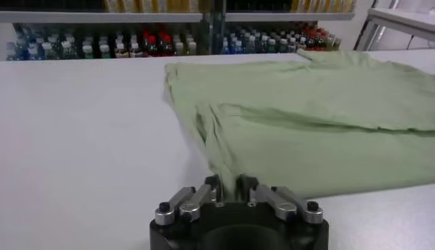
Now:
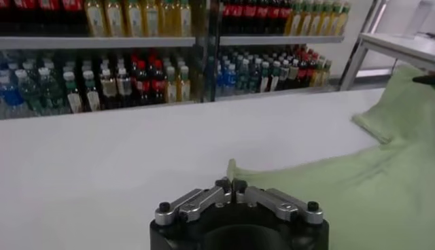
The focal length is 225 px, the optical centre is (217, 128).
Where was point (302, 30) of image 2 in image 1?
[309, 7]
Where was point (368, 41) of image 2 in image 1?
[377, 17]
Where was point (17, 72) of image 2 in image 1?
[43, 44]
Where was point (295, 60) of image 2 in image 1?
[302, 38]
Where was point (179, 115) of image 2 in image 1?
[173, 63]
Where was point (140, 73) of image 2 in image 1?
[151, 47]
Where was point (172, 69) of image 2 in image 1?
[181, 44]
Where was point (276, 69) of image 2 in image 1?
[283, 46]
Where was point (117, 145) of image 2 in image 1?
[119, 80]
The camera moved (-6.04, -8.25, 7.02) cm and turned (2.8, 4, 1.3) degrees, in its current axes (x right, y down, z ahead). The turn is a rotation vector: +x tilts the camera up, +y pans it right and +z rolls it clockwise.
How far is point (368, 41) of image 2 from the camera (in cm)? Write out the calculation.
Same point in image 1: (377, 17)
Lens distortion: small
Without the rotation = (377, 17) rotated by (-2.8, -4, -1.3) degrees = (349, 32)
Parallax in x = 349 - 368 = -19 px
Pixels from centre = 349 - 217 = 132 px
Depth = (focal length * move right - pixels from centre * move ahead) / parallax = (225 * (-6.04) - 132 * 7.02) / (-19) = (-1359 - 926.64) / (-19) = -2285.64 / (-19) = 120.3 cm
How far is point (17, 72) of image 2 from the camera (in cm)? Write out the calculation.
Same point in image 1: (43, 44)
Lens distortion: small
Without the rotation = (43, 44) rotated by (-2.8, -4, -1.3) degrees = (18, 56)
Parallax in y = 56 - 72 = -16 px
Pixels from centre = 56 - 128 = -72 px
Depth = (focal length * move down - pixels from centre * move ahead) / parallax = (225 * (-8.25) - (-72) * 7.02) / (-16) = (-1856.25 - (-505.44)) / (-16) = -1350.81 / (-16) = 84.4 cm
